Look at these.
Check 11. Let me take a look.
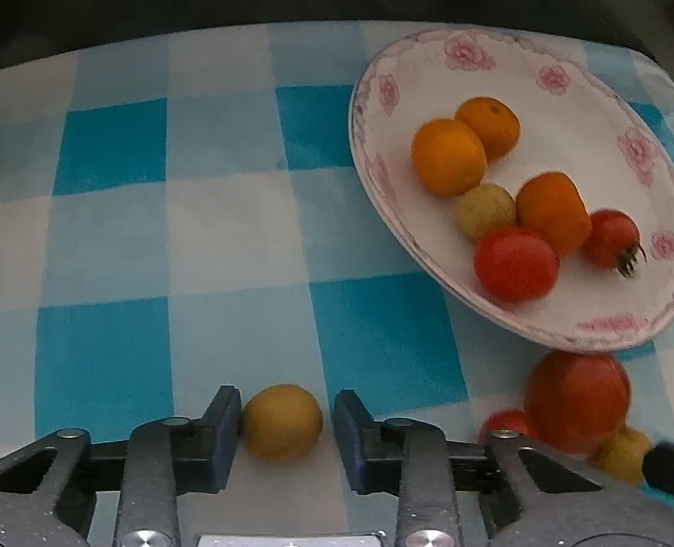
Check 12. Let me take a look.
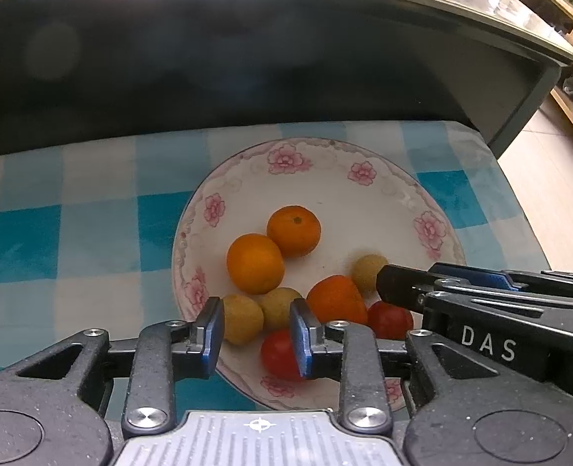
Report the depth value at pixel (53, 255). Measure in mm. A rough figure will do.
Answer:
209 mm
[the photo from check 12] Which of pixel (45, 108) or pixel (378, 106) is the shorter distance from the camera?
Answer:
Pixel (45, 108)
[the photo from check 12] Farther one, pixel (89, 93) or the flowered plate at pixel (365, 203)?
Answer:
The flowered plate at pixel (365, 203)
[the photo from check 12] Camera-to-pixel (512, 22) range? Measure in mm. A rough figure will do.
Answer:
229 mm
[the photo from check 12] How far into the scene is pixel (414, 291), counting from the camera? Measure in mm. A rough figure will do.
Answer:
159 mm
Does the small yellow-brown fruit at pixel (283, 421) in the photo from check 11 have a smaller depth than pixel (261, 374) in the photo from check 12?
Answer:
Yes
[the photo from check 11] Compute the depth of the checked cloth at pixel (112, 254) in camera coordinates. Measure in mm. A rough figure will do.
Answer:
185 mm
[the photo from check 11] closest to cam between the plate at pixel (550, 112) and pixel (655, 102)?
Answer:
The plate at pixel (550, 112)
